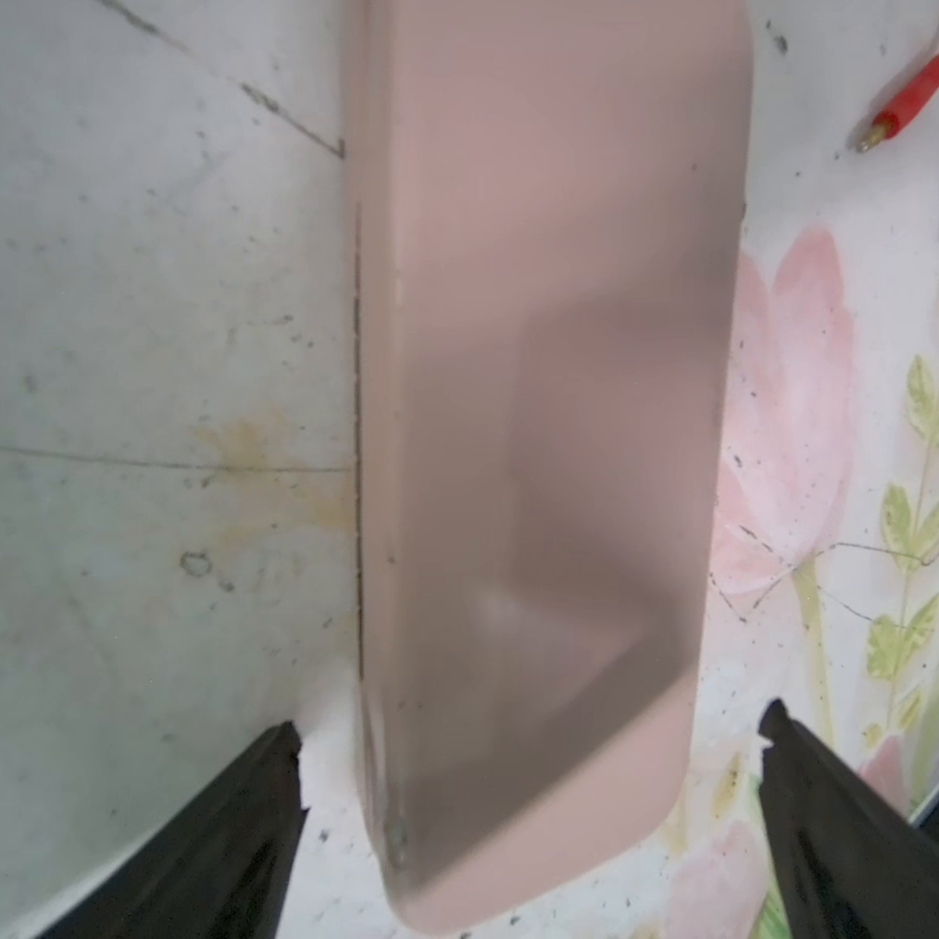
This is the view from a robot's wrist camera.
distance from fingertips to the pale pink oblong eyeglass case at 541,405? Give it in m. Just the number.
0.059
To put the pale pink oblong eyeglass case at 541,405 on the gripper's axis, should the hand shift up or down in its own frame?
up
